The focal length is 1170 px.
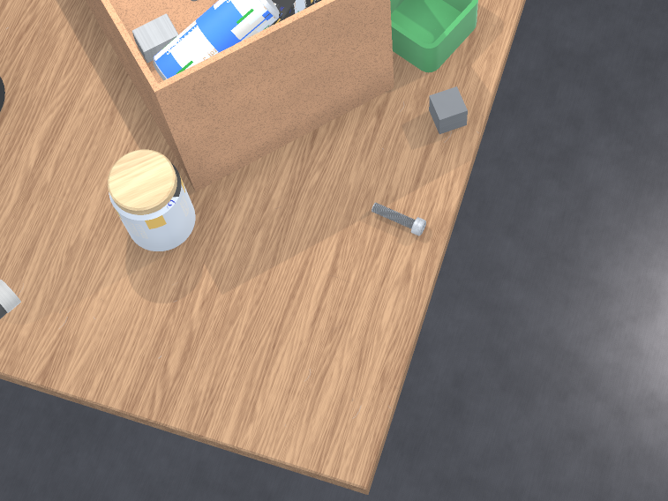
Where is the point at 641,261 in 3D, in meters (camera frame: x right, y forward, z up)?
(0.522, 1.985, -0.019)

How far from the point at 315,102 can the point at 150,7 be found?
27.4 centimetres

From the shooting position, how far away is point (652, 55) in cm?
214.0

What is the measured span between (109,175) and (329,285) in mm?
261

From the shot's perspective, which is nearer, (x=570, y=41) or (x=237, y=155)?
(x=237, y=155)

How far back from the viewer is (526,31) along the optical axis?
7.148ft

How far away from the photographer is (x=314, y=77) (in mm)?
1253

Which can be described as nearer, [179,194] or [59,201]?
[179,194]

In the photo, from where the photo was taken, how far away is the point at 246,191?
1324 millimetres

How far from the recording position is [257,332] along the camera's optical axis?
1257mm

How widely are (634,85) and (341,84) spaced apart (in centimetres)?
99.0

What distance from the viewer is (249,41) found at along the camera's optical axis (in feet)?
3.745

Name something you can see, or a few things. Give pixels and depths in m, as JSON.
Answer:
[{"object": "block", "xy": [447, 110], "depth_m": 1.308}, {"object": "bolt", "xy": [401, 219], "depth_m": 1.281}, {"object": "can", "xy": [217, 30], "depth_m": 1.189}]

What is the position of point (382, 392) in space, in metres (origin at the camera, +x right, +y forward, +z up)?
(0.051, 1.222, -0.148)

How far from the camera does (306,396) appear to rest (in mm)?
1226

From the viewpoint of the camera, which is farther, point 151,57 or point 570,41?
point 570,41

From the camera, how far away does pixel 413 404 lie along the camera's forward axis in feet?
6.287

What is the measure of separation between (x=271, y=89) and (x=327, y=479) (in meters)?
0.409
